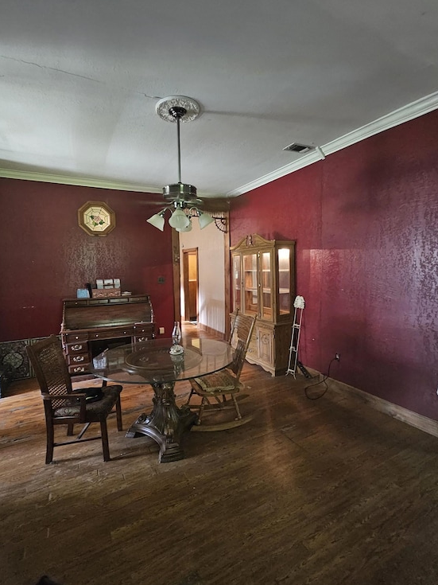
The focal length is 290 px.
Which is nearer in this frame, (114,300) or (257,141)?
(257,141)

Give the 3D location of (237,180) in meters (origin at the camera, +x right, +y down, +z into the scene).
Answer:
(0.28, -1.76, 4.44)

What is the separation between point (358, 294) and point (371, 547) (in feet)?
7.11

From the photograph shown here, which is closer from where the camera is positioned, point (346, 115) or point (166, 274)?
point (346, 115)

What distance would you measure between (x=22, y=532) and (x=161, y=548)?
0.82m

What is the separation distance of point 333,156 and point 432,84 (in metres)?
1.16

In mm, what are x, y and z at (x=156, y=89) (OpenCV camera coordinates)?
(-470, -1516, 2093)

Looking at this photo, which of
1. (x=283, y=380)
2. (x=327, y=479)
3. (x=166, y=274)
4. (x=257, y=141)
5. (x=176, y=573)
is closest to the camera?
(x=176, y=573)

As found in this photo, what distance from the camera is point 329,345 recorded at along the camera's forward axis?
350 cm

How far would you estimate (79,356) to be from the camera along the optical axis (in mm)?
3750

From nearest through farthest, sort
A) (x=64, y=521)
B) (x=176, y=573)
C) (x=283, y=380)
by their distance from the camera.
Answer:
(x=176, y=573) < (x=64, y=521) < (x=283, y=380)

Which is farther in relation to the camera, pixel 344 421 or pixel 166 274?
pixel 166 274

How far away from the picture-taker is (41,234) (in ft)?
13.3

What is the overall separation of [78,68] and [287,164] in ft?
8.74

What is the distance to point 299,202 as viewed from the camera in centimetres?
381

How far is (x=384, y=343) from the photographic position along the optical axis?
9.46ft

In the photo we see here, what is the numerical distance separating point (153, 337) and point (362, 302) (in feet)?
9.28

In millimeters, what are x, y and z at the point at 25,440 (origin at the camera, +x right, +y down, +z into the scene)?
(-1699, 1297, 2514)

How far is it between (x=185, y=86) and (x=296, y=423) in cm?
298

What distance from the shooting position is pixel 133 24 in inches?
60.1

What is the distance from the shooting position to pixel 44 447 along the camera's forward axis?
241 centimetres

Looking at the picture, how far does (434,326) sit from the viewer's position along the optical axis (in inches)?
98.2

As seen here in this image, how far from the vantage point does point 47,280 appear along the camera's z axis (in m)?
4.13
